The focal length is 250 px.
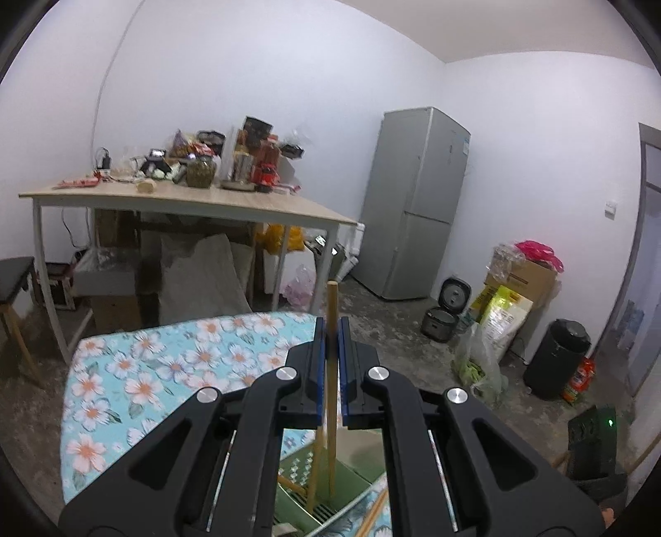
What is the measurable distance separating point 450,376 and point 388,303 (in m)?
0.895

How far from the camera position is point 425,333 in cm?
165.1

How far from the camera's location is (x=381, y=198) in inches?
84.45

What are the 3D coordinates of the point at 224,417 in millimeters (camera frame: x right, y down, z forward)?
(-32, 47, 61)

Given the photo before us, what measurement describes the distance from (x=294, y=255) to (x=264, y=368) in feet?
4.394

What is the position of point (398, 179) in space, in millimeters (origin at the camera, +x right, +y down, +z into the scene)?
(539, -684, 1952)

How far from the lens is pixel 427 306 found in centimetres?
214.3

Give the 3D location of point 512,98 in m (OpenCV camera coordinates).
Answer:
(1.634, -1.494, 1.493)

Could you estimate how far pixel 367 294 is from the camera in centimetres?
215.7

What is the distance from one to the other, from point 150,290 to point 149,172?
0.519 m

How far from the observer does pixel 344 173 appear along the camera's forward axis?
7.245 ft

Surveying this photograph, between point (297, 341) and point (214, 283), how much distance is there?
882 mm

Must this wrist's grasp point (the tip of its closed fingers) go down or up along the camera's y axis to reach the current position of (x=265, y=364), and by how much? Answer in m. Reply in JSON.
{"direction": "down", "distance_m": 0.150}

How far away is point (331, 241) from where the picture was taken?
0.867 meters

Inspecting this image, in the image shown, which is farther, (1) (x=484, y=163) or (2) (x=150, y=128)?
(1) (x=484, y=163)

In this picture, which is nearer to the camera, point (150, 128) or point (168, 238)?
point (168, 238)

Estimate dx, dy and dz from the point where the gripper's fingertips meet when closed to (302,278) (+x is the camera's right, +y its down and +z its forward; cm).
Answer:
(-18.8, 6.7, 148.0)

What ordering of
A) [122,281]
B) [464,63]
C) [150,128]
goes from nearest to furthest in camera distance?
[122,281] → [150,128] → [464,63]

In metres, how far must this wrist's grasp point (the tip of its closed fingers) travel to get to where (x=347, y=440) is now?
0.105

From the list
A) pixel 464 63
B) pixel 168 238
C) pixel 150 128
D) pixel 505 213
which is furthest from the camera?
pixel 464 63

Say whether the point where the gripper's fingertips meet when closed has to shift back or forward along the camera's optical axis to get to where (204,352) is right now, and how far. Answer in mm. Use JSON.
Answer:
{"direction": "forward", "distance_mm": 266}

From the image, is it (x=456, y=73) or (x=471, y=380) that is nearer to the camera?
(x=471, y=380)

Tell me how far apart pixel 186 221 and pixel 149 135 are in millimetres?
812

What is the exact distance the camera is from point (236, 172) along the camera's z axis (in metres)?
1.034

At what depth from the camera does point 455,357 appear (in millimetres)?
1285

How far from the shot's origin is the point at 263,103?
1674mm

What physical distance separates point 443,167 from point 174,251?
1.971 m
